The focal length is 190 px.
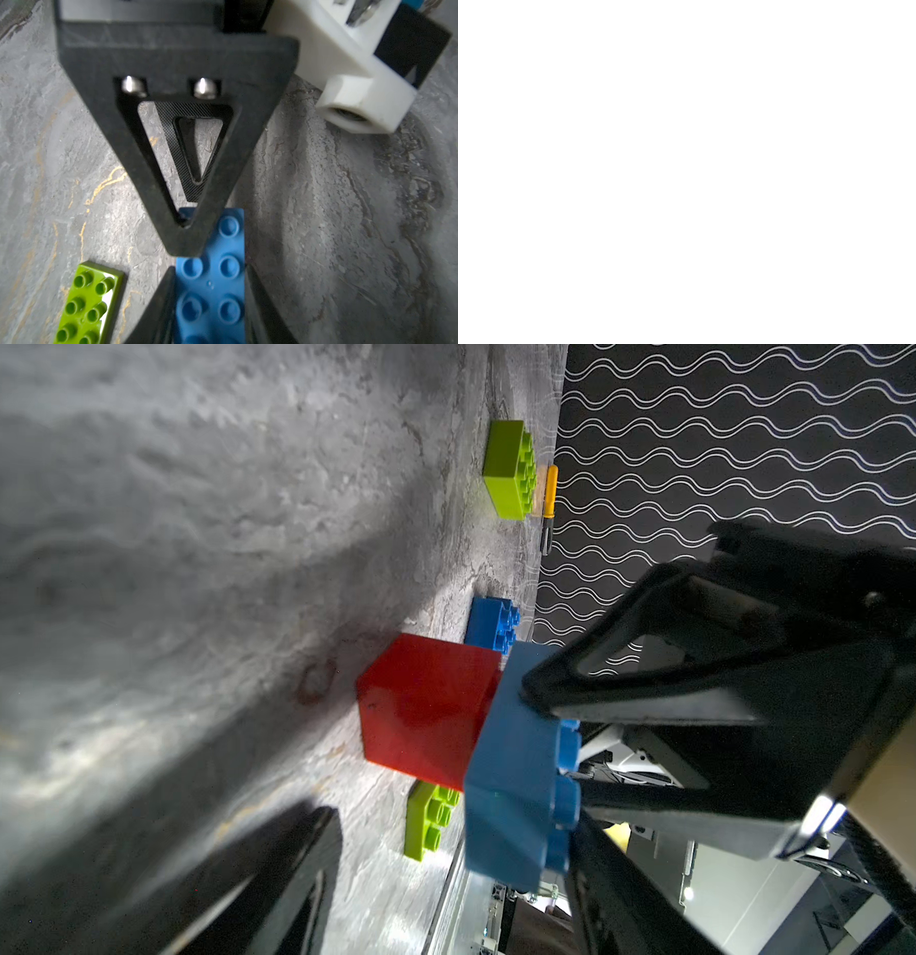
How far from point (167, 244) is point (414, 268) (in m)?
0.179

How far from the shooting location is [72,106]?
0.152 m

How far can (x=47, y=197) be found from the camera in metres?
0.140

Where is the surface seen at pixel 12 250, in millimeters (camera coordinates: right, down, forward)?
(-166, 57, 133)

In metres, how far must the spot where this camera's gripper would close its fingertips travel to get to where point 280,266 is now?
0.069

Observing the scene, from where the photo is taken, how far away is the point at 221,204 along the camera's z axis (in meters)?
0.073

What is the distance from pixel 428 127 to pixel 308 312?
164mm

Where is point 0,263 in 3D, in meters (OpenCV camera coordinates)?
(-0.174, 0.065, 0.131)

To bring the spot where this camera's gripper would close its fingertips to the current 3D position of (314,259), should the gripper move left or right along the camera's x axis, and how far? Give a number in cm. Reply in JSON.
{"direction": "right", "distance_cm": 7.0}

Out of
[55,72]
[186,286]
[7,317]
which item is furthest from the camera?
[55,72]

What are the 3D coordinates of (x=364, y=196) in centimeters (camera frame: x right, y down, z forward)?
(10.2, 1.7, 15.7)

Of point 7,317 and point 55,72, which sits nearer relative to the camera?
point 7,317

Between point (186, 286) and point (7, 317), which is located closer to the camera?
point (186, 286)

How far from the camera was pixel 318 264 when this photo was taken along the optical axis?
14.8cm

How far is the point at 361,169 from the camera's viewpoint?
16.0 centimetres

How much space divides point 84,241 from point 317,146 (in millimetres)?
193

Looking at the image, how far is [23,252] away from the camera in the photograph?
0.133 meters

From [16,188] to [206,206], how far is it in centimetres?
17.6

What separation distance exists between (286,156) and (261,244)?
66 mm

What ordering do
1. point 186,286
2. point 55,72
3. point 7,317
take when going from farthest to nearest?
point 55,72
point 7,317
point 186,286

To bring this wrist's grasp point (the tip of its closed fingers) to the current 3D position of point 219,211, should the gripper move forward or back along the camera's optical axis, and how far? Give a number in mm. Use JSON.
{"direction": "back", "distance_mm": 22}

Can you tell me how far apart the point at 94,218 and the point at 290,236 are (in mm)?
149

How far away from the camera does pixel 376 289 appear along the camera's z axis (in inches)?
5.87

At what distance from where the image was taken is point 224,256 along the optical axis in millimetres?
86

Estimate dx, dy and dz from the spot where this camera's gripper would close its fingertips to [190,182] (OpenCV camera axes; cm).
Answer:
(-2.2, -4.1, 5.2)

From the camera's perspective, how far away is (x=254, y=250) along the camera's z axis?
0.477ft

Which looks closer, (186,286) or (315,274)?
(186,286)
